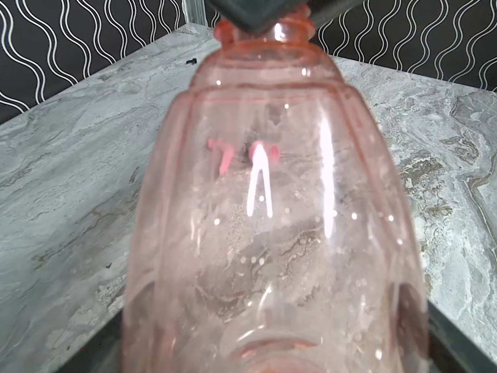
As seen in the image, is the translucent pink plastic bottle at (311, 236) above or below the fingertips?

Above.

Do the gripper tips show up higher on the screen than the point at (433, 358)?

Yes.

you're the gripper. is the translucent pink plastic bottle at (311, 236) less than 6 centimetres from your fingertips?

Yes.

